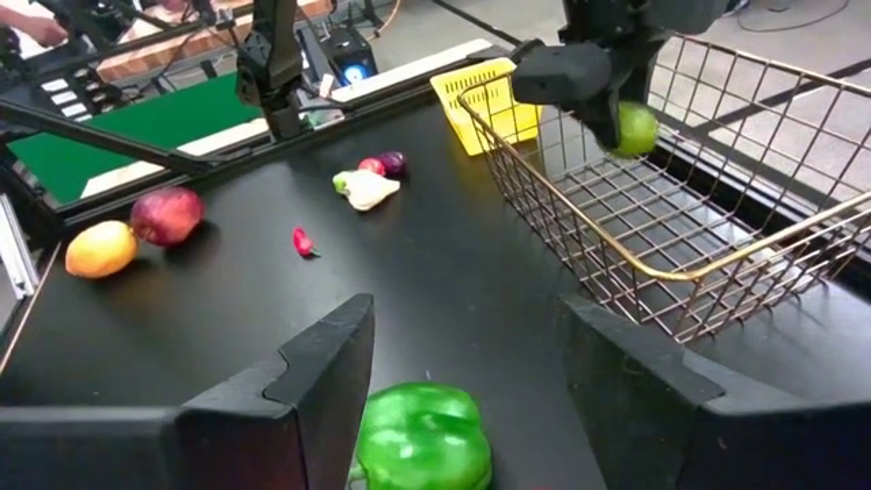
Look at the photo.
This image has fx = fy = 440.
Prompt: Pushed sideways the short way to the frame's border, which border does the green lime near (640,124) hit, left or right?
Response: right

Prompt: In a top-bottom mirrored copy of this photo, which side shows the red pepper near (304,245), left or right?
Response: left

Prompt: If image x increased to the left instead, would the x of the green lime near (640,124) minus the x of the green pepper near (422,441) be negative or positive?
Response: negative

Prompt: Where would you grab the red pepper near (304,245), its left or right side, to pull it out toward the nearest side edge of the image?
Response: left

